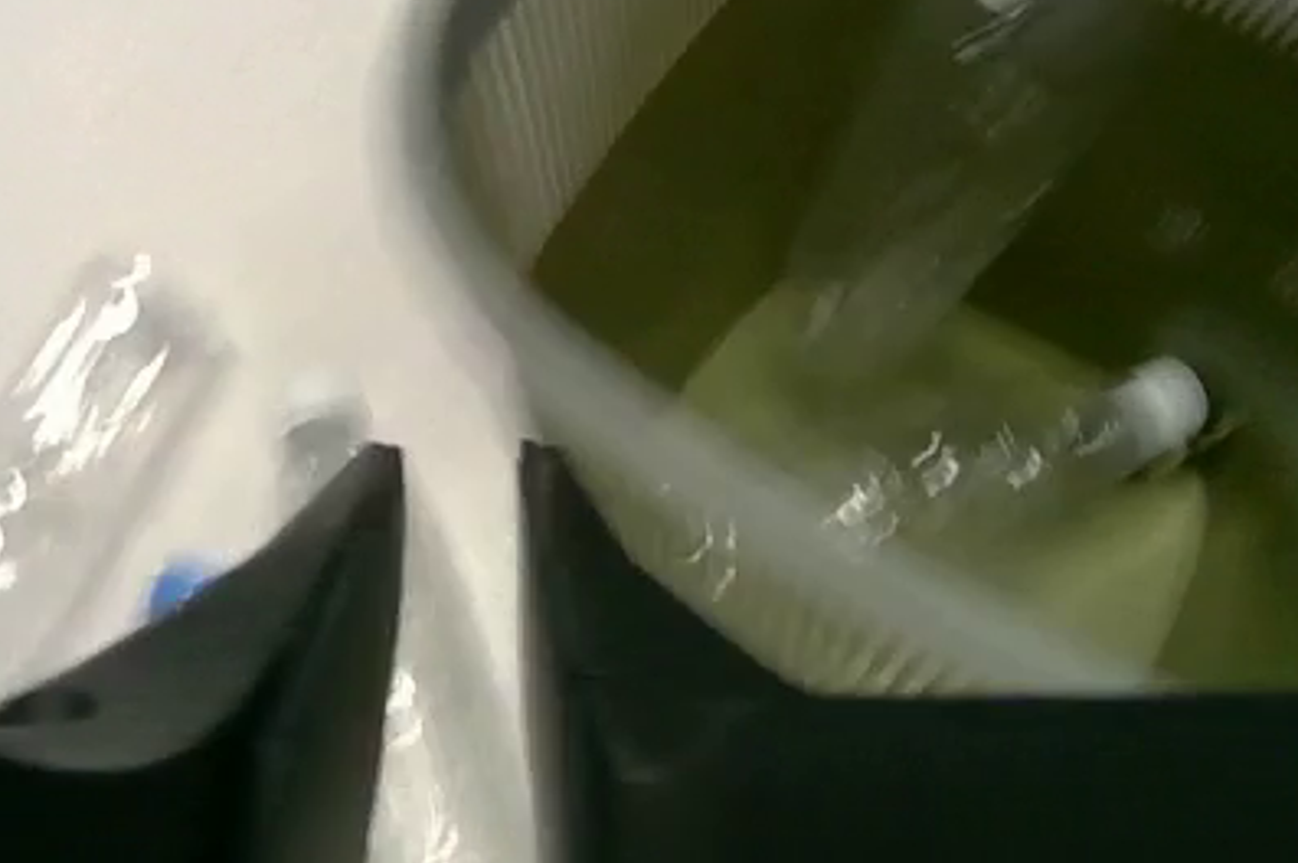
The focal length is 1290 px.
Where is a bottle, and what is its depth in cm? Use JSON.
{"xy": [1015, 50], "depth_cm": 38.1}
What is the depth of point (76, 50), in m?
0.649
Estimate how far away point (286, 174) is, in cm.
59.9
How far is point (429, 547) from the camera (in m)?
0.506
